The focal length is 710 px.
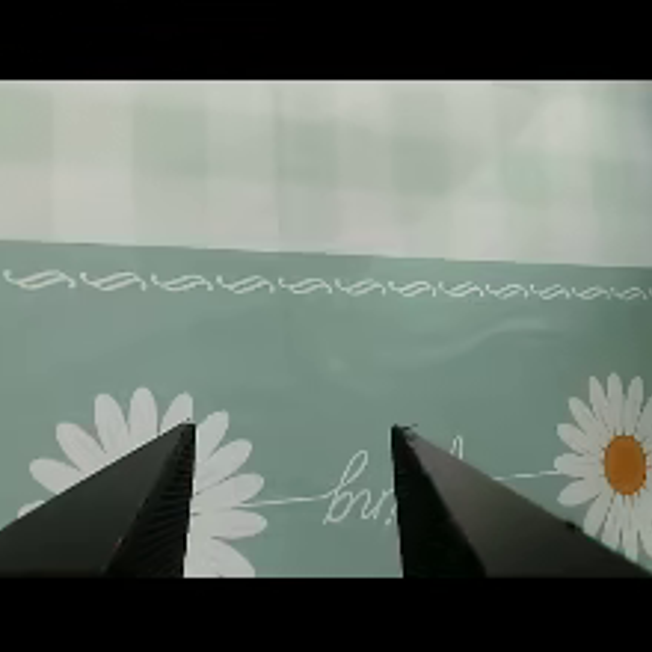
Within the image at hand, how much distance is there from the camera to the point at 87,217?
0.347m

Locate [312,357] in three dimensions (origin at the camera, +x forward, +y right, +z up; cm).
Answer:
(38.8, -0.7, -1.7)

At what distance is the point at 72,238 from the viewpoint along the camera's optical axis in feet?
1.125

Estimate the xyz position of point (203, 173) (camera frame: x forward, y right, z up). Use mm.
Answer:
(377, -65, 81)

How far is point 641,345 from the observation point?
1.628 ft

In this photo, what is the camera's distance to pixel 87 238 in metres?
0.346

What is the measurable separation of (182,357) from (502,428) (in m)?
0.201

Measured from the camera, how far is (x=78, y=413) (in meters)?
0.332

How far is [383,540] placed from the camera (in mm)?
389

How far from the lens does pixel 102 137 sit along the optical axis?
357 mm

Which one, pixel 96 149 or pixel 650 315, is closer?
pixel 96 149

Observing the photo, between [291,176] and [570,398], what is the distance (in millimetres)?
228

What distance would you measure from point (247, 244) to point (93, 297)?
86 millimetres

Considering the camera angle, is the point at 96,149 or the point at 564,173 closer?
the point at 96,149

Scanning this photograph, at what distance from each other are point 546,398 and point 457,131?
178mm

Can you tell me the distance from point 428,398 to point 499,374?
0.055 m

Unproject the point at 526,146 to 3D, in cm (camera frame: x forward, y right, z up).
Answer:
(47.8, 13.2, 11.9)

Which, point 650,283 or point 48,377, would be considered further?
point 650,283

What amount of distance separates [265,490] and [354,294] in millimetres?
120

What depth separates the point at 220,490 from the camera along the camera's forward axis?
0.354m

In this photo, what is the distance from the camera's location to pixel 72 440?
32.8cm
